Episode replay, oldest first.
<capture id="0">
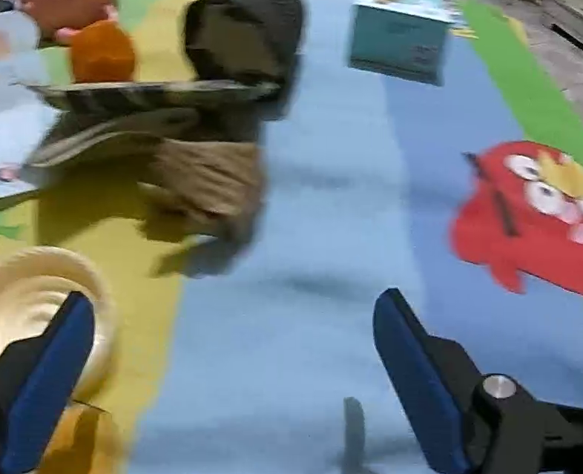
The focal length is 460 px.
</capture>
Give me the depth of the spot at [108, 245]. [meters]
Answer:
0.187 m
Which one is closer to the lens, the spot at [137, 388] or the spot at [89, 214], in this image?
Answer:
the spot at [137, 388]
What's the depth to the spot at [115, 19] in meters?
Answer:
0.314 m
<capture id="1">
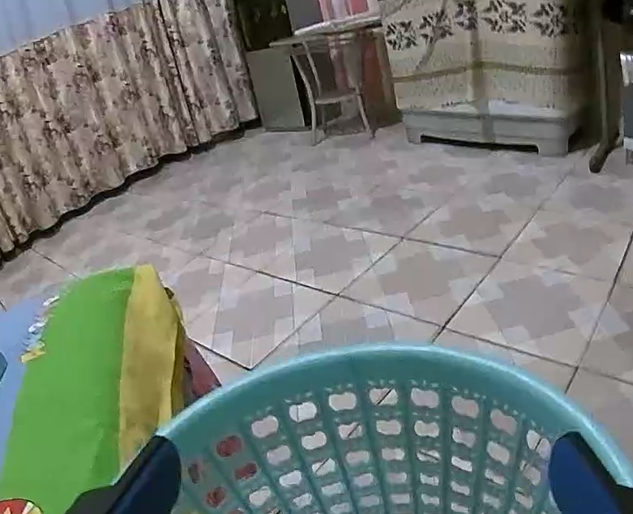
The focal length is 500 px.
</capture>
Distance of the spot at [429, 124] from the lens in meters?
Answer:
2.019 m
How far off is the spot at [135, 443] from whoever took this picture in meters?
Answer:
0.300 m
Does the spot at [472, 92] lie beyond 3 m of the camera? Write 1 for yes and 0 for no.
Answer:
0
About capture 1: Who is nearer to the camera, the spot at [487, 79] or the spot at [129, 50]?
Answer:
the spot at [487, 79]
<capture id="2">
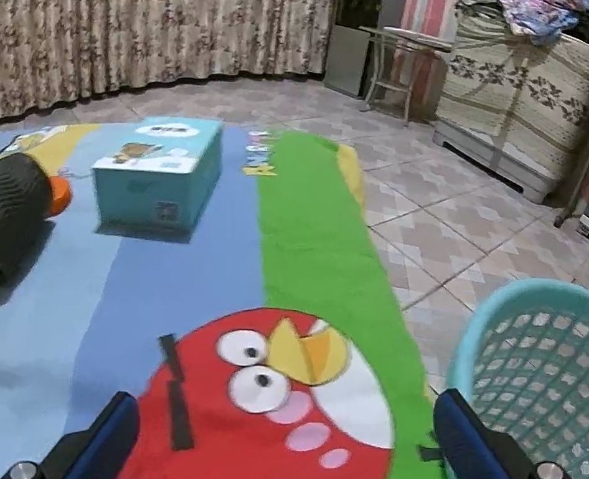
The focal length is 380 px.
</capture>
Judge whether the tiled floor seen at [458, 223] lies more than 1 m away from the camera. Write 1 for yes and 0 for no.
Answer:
1
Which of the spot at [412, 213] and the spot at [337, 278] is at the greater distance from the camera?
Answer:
the spot at [412, 213]
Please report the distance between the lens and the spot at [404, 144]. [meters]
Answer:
1.930 m
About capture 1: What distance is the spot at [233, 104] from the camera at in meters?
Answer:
2.913 m
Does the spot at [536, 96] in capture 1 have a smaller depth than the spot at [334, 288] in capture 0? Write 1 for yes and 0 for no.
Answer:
0
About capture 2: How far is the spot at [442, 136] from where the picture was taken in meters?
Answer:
1.997 m
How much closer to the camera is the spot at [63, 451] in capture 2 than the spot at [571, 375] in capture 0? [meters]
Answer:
0.090 m
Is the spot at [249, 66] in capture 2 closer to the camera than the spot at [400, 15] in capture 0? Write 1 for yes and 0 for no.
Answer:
0
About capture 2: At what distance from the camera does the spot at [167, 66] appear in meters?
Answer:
2.214 m
